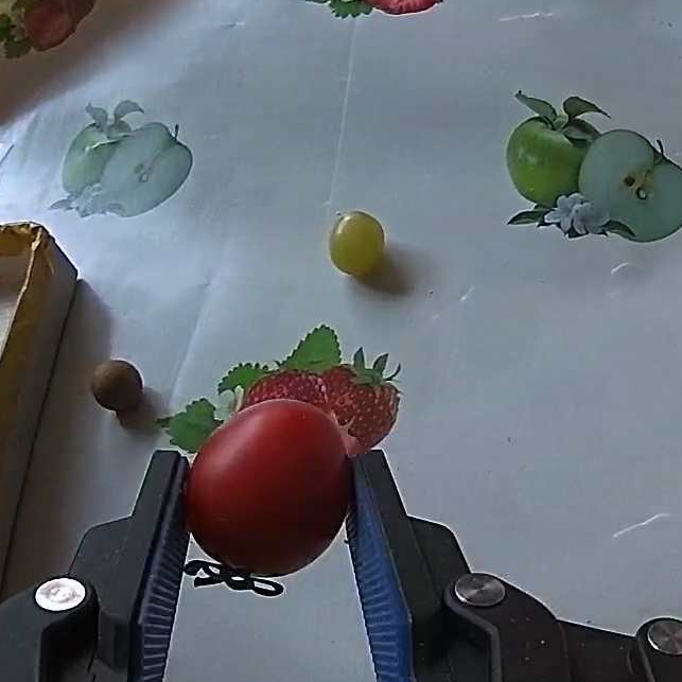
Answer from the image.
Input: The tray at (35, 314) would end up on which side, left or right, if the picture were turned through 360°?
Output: left
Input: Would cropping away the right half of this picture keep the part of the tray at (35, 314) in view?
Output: yes
